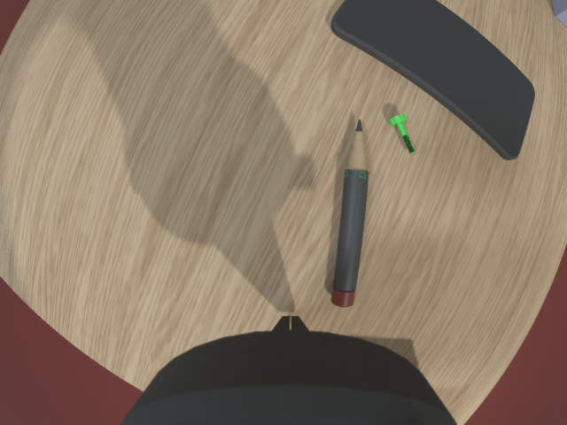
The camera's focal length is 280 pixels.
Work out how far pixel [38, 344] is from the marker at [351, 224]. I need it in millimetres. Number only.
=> 1684
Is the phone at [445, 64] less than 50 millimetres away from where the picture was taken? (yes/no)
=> No
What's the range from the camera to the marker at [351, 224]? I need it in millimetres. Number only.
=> 129
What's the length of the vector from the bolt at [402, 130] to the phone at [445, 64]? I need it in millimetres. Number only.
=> 53
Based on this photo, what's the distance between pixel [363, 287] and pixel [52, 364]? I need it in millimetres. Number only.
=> 1657
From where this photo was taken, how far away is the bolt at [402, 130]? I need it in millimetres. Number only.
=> 130
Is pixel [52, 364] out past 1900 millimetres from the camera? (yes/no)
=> No
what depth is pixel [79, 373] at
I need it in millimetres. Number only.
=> 927
